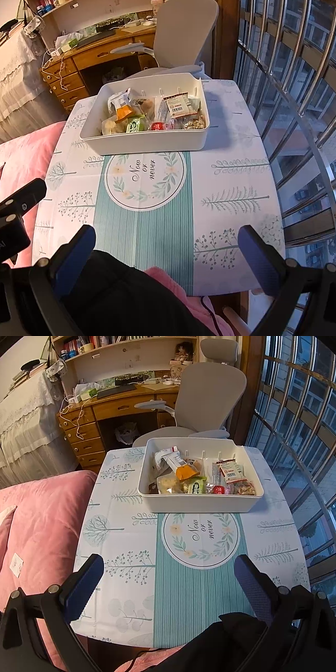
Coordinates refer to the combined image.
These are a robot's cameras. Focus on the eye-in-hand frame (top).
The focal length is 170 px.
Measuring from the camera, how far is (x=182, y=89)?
0.50m

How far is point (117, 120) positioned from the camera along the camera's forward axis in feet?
1.23

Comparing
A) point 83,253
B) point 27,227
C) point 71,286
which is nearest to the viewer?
point 71,286

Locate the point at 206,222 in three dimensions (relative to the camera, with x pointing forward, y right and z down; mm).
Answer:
(328, 79, 110)

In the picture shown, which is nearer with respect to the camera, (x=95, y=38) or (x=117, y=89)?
(x=117, y=89)

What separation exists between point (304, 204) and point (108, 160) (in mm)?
584

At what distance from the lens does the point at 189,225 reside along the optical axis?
0.33 metres

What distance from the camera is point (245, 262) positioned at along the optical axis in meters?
0.28

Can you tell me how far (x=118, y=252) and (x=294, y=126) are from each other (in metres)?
0.60

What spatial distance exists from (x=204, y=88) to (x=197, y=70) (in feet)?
0.44

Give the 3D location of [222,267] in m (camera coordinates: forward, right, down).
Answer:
(0.279, 0.108, 0.193)

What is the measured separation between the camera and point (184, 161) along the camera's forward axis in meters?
0.40

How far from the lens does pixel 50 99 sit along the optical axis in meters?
1.20

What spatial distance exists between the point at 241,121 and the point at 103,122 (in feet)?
1.26

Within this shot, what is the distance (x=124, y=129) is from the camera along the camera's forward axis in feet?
1.36

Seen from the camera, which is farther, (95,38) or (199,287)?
(95,38)

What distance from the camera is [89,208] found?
370 millimetres
